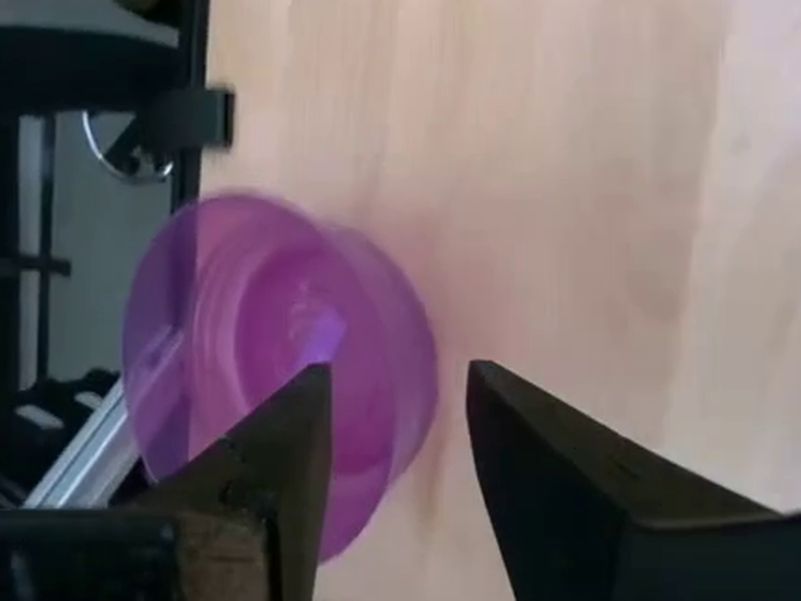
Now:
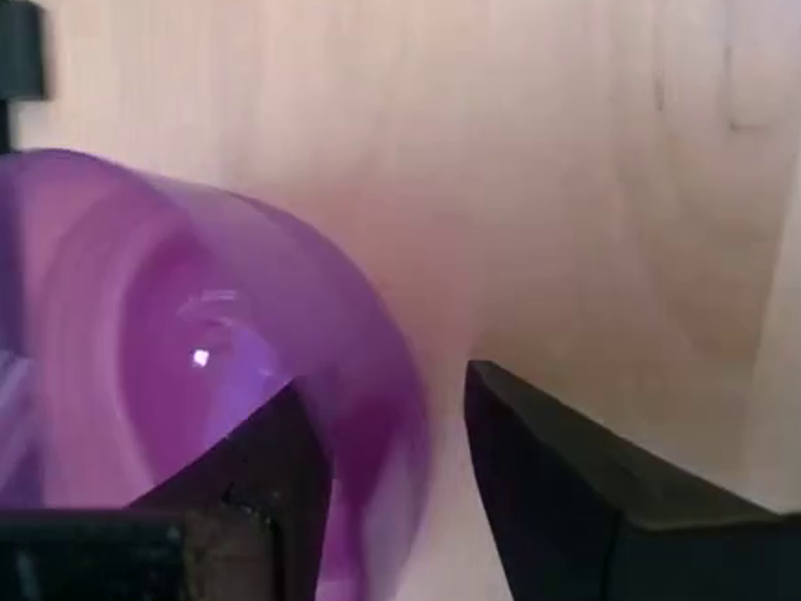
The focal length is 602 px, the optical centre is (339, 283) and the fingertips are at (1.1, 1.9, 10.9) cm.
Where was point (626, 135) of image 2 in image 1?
[602, 191]
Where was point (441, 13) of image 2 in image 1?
[500, 115]
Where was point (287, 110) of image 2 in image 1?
[398, 171]
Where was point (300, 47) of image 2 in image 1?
[412, 130]
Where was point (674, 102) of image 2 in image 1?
[629, 171]
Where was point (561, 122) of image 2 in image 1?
[565, 183]
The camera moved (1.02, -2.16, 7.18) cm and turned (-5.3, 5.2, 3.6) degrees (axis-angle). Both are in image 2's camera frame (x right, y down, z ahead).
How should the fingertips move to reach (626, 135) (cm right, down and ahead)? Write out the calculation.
Match in image 1: (602, 191)
Lens distortion: small
Without the rotation = (602, 191) rotated by (5.3, -5.2, -3.6) degrees = (536, 123)
Disparity in x = 536 - 626 = -90 px
Pixels from centre = 536 - 339 = 197 px
Depth = (focal length × move right - pixels from centre × move ahead) / disparity = (602 × 1.02 - 197 × 7.18) / (-90) = (614.04 - 1414.46) / (-90) = -800.42 / (-90) = 8.9 cm
Right of the camera = (x - centre x) × depth / focal length = (626 - 339) × 8.9 / 602 = 4.2 cm
Down from the camera = (y - centre y) × depth / focal length = (135 - 283) × 8.9 / 602 = -2.2 cm
From the fingertips = (right, down, depth) - fingertips = (4.2, -2.2, 8.9) - (1.1, 1.9, 10.9) = (3.1, -4.1, -2.0) cm
Between the fingers? no
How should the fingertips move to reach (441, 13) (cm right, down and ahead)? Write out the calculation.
Match in image 1: (500, 115)
Lens distortion: small
Without the rotation = (500, 115) rotated by (5.3, -5.2, -3.6) degrees = (434, 49)
Disparity in y = 49 - 13 = 36 px
Pixels from centre = 49 - 283 = -234 px
Depth = (focal length × move down - pixels from centre × move ahead) / disparity = (602 × (-2.16) - (-234) × 7.18) / 36 = (-1300.32 - (-1680.12)) / 36 = 379.8 / 36 = 10.6 cm
Right of the camera = (x - centre x) × depth / focal length = (441 - 339) × 10.6 / 602 = 1.8 cm
Down from the camera = (y - centre y) × depth / focal length = (13 - 283) × 10.6 / 602 = -4.8 cm
From the fingertips = (right, down, depth) - fingertips = (1.8, -4.8, 10.6) - (1.1, 1.9, 10.9) = (0.7, -6.7, -0.3) cm
Between the fingers? no
